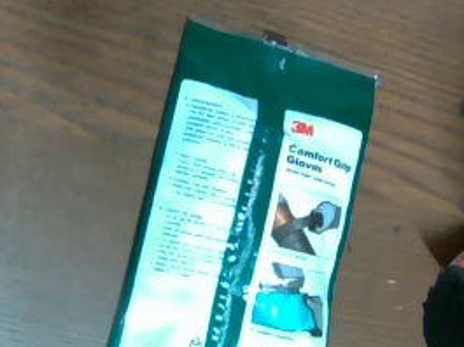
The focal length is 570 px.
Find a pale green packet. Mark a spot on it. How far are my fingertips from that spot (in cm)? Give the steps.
Where the fingertips would meet: pixel (159, 297), depth: about 9.5 cm
Pale green packet: pixel (240, 240), depth: about 35.2 cm
Ahead = object depth - fingertip depth = 35.2 - 9.5 = 25.7 cm
Right of the fingertips: about 4.8 cm
Down from the fingertips: about 5.6 cm
Distance = sqrt(ahead^2 + right^2 + down^2) = sqrt(25.7^2 + 4.8^2 + 5.6^2) = 26.7 cm
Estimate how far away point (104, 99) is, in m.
0.358
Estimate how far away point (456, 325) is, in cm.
8.6
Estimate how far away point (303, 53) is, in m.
0.392
